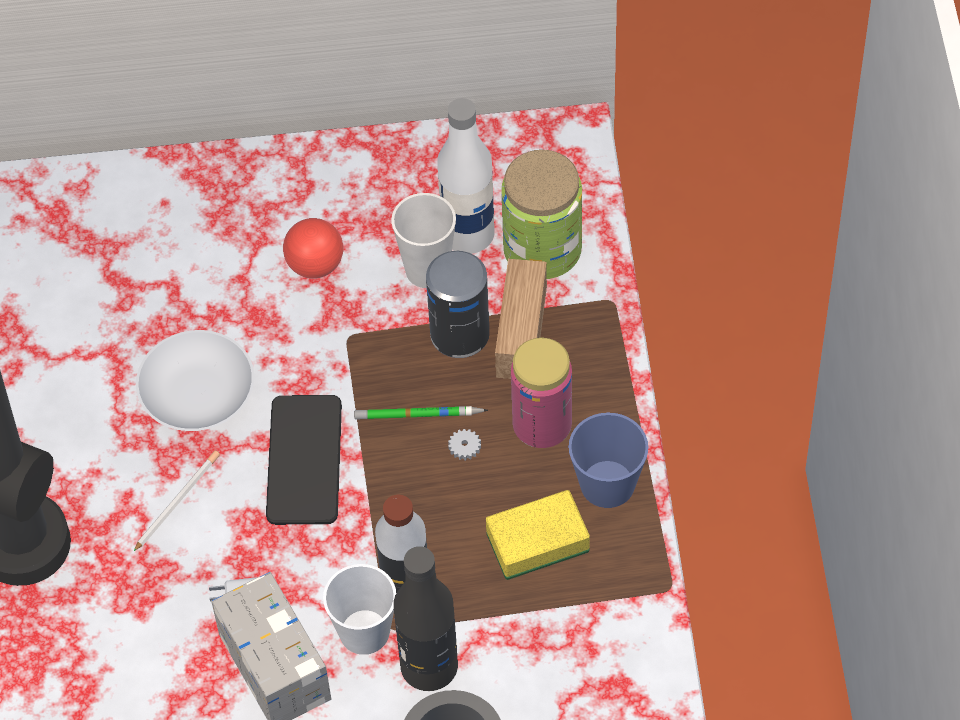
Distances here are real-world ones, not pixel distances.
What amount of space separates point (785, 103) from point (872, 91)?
3.990 ft

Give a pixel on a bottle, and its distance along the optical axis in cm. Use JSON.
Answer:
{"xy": [467, 179], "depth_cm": 309.8}

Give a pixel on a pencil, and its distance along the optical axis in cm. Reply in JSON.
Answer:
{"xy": [177, 499], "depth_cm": 305.0}

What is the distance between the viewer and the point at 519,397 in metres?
3.003

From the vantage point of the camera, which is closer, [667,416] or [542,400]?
[542,400]

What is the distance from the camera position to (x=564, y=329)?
124.40 inches

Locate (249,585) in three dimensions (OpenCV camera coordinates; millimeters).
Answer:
(-236, 231, 2910)

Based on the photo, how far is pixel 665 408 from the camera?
420.4cm

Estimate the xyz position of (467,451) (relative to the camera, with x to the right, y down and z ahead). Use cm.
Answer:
(-1.4, 9.9, 307.1)

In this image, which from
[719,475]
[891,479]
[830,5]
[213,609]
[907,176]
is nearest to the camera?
[213,609]

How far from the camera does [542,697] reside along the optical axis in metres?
2.922

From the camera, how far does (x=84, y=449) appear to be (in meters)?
3.095

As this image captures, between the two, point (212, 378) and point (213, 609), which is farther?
point (212, 378)

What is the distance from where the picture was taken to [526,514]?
299.5cm

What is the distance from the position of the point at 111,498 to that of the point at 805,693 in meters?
1.271

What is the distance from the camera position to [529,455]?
10.088 ft

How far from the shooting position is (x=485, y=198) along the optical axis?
3.142 metres

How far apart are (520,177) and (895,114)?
1.402 feet

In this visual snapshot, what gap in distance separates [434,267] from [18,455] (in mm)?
503
